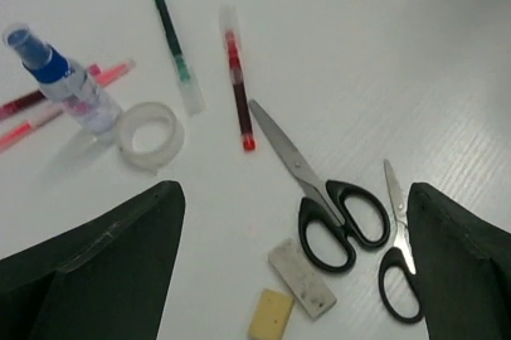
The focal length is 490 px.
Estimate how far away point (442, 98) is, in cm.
38.8
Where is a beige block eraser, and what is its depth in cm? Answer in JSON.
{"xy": [273, 310], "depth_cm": 32.4}
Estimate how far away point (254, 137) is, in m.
0.39
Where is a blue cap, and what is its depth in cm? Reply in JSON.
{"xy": [40, 58], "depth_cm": 30.7}
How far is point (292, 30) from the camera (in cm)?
42.9
